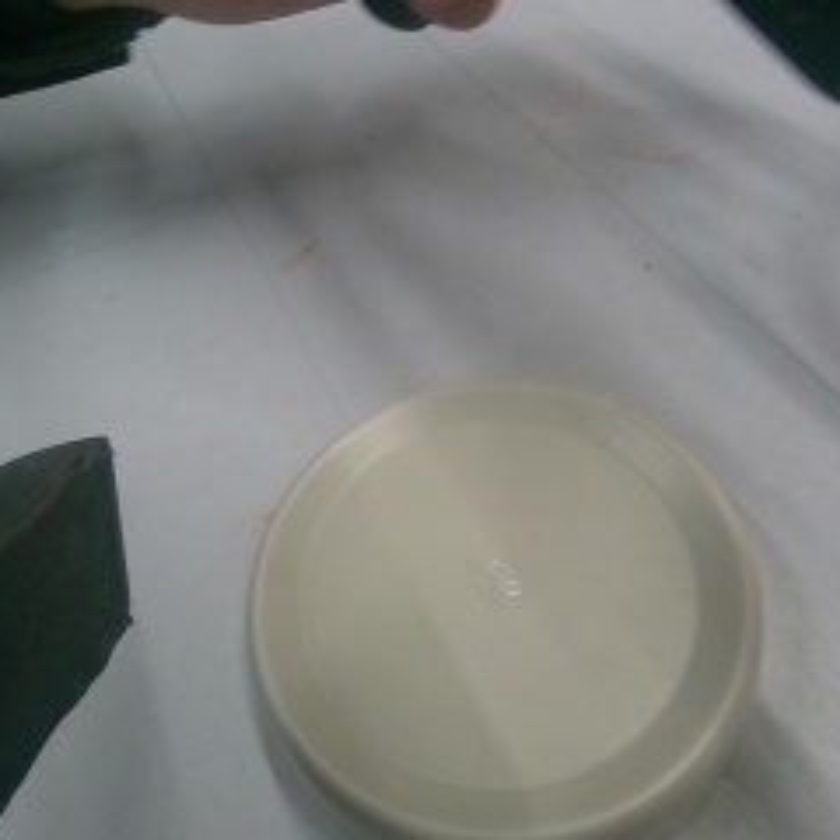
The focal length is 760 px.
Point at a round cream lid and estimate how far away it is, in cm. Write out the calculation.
Pixel: (498, 607)
Opposite edges: (250, 610), (761, 610)
Span in pixels = 761 − 250 = 511 px
Physical span ≈ 7.9 cm
Depth = focal length × physical span ÷ span in pixels = 760 × 7.9 ÷ 511 = 11.7 cm
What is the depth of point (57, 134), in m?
0.266
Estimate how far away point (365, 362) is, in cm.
18.1
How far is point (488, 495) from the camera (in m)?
0.132
